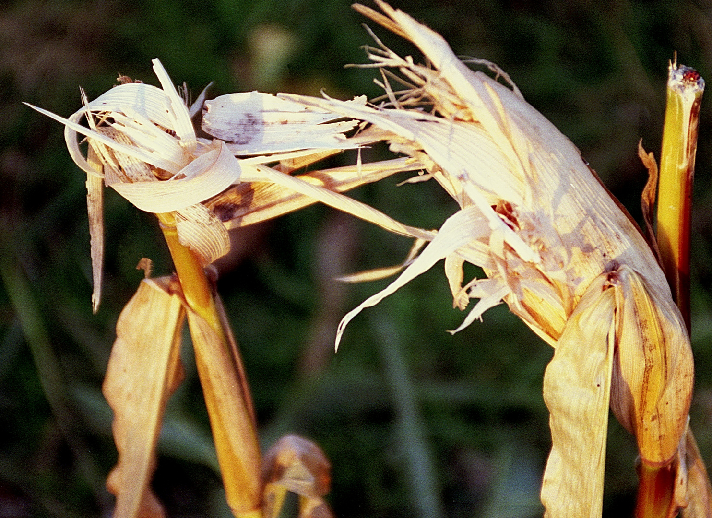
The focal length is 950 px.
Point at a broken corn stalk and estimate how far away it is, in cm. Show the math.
Position in the image: (678, 181)
Endpoints: (682, 65), (687, 326)
Size in the image = sqrt((687 - 682)**2 + (326 - 65)**2) = 261 px
True size ~ 13.5 cm
Depth = focal length * true size / size in the image = 950 * 13.5 / 261 = 49.1 cm
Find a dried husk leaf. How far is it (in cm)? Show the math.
Position in the image: (289, 198)
Endpoints: (214, 211), (421, 164)
Size in the image = sqrt((421 - 214)**2 + (211 - 164)**2) = 212 px
True size ~ 11.8 cm
Depth = focal length * true size / size in the image = 950 * 11.8 / 212 = 52.9 cm
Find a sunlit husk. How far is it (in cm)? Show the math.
Position in the image: (651, 369)
Endpoints: (636, 274), (660, 465)
Size in the image = sqrt((660 - 636)**2 + (465 - 274)**2) = 193 px
True size ~ 9.9 cm
Depth = focal length * true size / size in the image = 950 * 9.9 / 193 = 48.7 cm
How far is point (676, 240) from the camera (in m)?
0.502
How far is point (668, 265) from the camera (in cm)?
50.5
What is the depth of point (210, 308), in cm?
52.3
